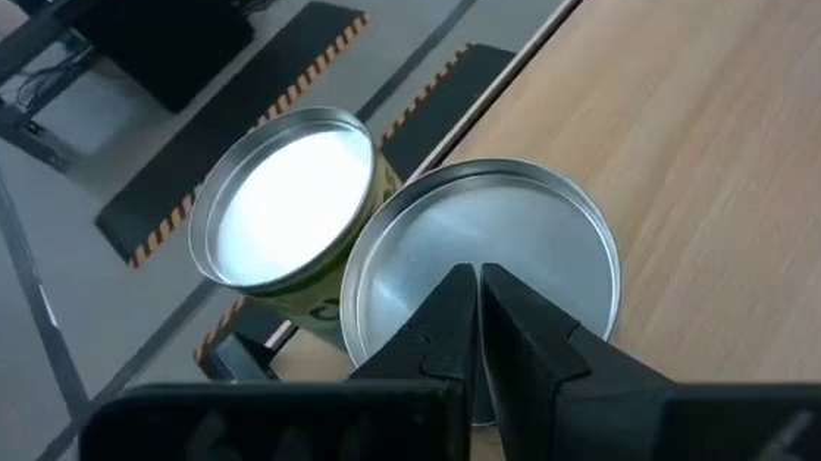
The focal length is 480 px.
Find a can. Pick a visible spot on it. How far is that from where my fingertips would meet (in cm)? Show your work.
Where the fingertips would meet: at (478, 284), depth ≈ 11.0 cm
Can: at (301, 181), depth ≈ 15.0 cm
Forward = object depth - fingertip depth = 15.0 - 11.0 = 4.0 cm
Right of the fingertips ≈ -5.2 cm
Down from the fingertips ≈ -2.5 cm
Straight-line distance = √(forward² + right² + down²) = √(4.0² + (-5.2)² + (-2.5)²) = 7.0 cm
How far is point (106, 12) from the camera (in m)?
1.906
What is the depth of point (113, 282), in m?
1.778
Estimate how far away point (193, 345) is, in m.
1.492
